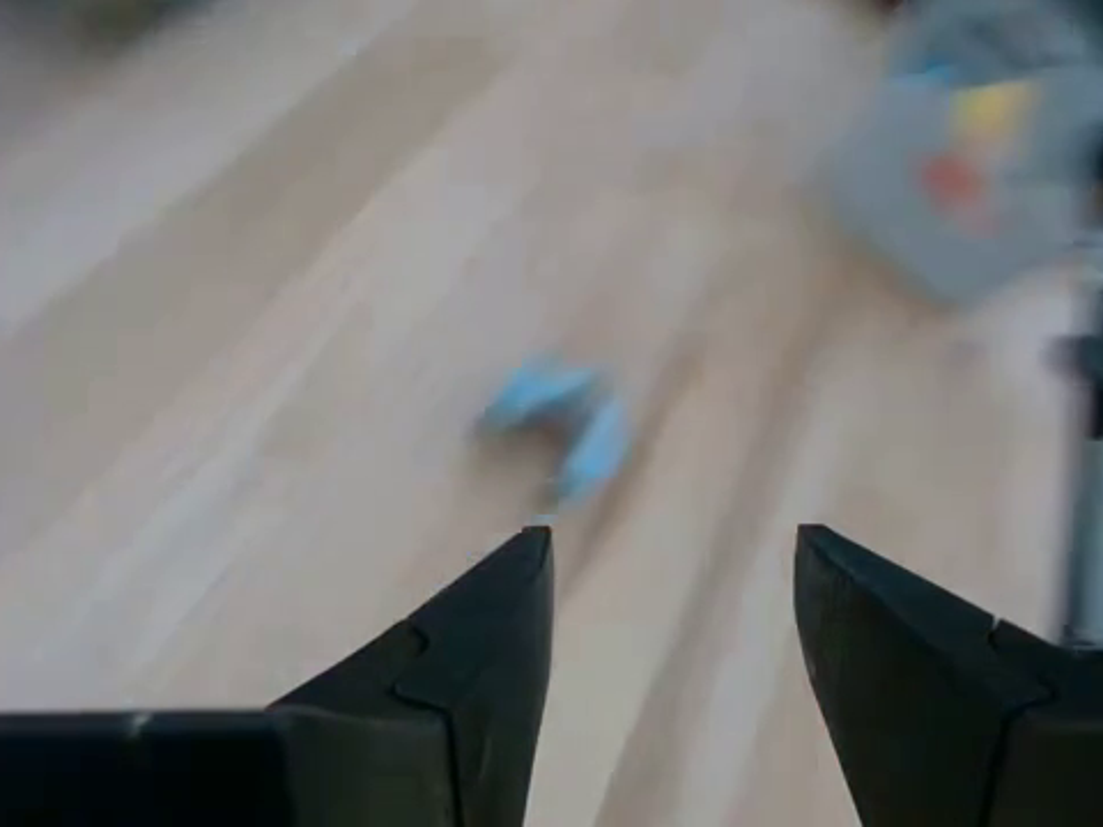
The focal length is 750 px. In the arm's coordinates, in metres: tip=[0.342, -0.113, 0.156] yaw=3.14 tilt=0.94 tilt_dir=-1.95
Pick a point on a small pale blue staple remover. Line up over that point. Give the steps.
Small pale blue staple remover: pixel (594, 446)
Going straight down, the gripper lands at: (404, 700)
Error right in the image ≈ 0.064 m
Error up in the image ≈ 0.101 m
Image right, in the arm's axes = (cos(yaw), sin(yaw)) = (cos(3.14), sin(3.14)) = (-1.000, 0.002)
Image up, in the arm's axes = (-sin(yaw), cos(yaw)) = (-0.002, -1.000)
Move = error right * image right + error up * image up = 0.064 * (-1.000, 0.002) + 0.101 * (-0.002, -1.000) = (-0.064, -0.101) m
Target = tip + move = (0.342, -0.113) + (-0.064, -0.101) = (0.278, -0.214) m
Distance to move = sqrt((-0.064)^2 + (-0.101)^2) = 0.120 m
Lined up already (within 0.02 m)? 0.120 >= 0.02, so no
